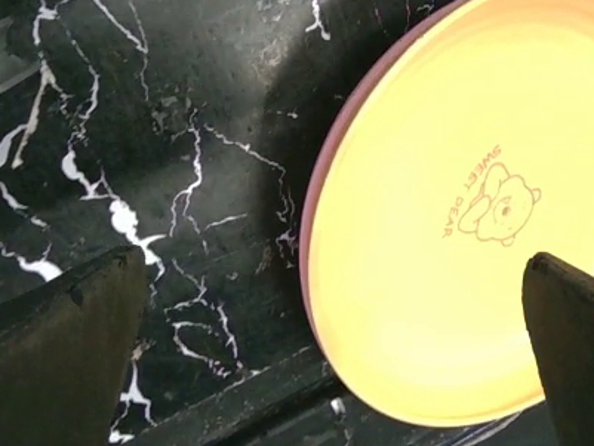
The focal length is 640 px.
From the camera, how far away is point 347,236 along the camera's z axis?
0.818ft

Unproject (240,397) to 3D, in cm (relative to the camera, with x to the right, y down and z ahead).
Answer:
(-2.4, 7.6, 28.7)

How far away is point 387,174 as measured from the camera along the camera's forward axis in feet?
0.810

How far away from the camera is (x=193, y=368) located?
0.271 m

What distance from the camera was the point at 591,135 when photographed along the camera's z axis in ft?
0.898

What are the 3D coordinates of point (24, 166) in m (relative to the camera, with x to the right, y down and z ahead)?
(-0.091, -0.019, 0.220)

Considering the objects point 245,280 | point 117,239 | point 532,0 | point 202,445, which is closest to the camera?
point 532,0

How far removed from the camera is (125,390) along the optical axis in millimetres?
265

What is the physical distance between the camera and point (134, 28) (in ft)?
0.704

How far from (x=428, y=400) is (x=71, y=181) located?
6.86 inches

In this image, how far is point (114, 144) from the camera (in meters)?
0.227

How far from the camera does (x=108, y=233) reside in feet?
0.782

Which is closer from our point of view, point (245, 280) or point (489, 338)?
point (245, 280)

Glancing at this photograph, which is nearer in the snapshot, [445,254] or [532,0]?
[532,0]

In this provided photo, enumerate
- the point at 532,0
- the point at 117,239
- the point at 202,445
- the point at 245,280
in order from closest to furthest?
the point at 532,0 → the point at 117,239 → the point at 245,280 → the point at 202,445

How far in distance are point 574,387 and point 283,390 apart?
19.2cm

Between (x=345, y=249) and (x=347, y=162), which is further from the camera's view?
(x=345, y=249)

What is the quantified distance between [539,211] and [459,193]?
0.047 meters

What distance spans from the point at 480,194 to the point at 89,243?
15.7 cm

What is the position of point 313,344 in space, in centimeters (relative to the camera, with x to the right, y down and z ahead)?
(0.8, 5.4, 28.9)

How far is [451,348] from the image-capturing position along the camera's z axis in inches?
11.52

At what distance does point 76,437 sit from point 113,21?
0.466ft

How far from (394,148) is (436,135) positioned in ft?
0.062
